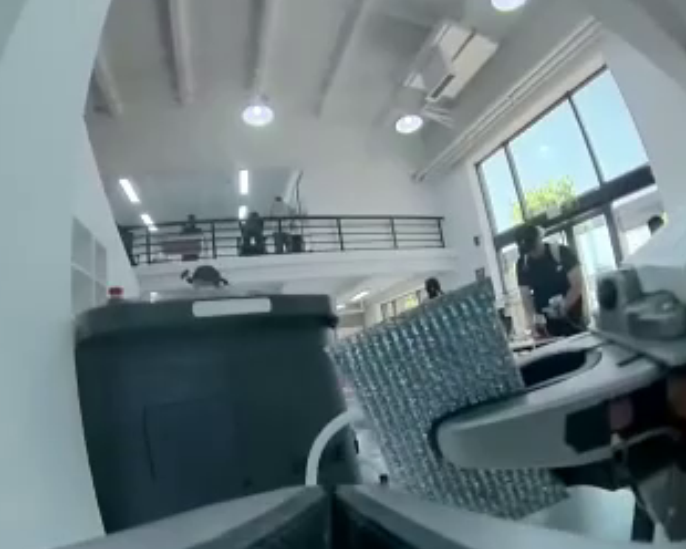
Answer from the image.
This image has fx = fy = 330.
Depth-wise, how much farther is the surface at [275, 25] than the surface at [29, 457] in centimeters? approx. 430.0 cm
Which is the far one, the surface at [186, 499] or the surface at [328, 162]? the surface at [328, 162]
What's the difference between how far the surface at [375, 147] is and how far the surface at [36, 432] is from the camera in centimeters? approx. 655.0 cm
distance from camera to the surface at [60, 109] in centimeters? approx. 37.5 cm
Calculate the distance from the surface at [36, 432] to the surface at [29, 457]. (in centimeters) approx. 3.1 cm
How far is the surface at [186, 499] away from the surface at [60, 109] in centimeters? approx. 64.7 cm
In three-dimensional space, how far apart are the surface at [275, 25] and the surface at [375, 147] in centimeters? approx. 306.1 cm
